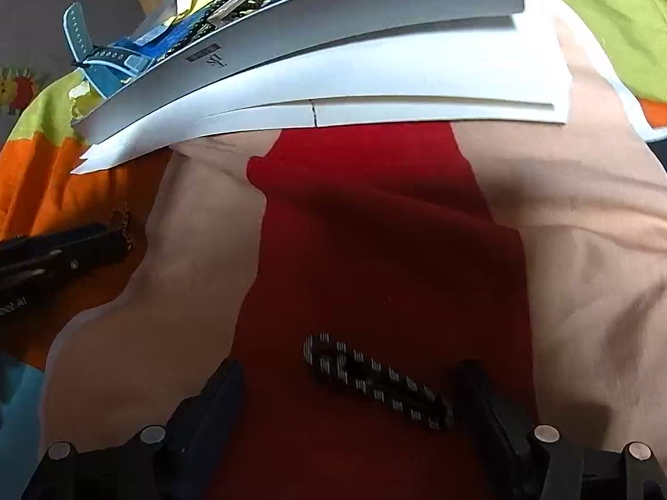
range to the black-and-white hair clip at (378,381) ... 11.2 centimetres.
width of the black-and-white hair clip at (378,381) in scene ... 1.3 centimetres.
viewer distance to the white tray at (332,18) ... 13.2 centimetres.
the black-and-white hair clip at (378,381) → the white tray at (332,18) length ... 15.7 centimetres.
